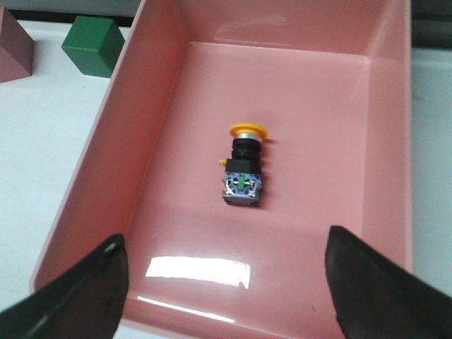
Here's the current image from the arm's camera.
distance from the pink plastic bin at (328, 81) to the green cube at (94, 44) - 10.3 inches
